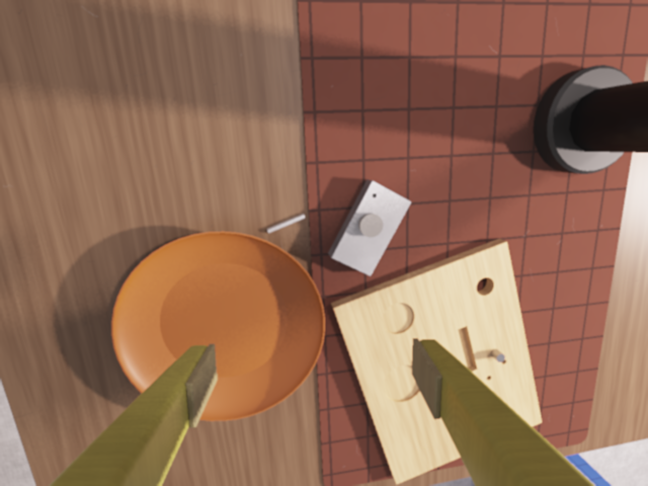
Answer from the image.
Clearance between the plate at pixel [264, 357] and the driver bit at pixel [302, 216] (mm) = 15
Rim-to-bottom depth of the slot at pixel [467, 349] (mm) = 8
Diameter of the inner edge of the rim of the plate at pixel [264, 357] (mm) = 169
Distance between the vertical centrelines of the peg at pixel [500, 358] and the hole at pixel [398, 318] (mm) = 112
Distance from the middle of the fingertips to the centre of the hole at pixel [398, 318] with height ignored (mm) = 128
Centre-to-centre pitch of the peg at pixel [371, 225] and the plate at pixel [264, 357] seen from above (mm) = 151
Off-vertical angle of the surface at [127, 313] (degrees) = 56
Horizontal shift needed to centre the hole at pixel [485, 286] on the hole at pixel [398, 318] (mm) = 88
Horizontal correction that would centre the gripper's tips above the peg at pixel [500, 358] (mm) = 238
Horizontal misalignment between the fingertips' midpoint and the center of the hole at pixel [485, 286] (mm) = 194
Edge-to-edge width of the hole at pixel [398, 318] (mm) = 31
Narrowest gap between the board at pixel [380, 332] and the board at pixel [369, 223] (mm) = 18
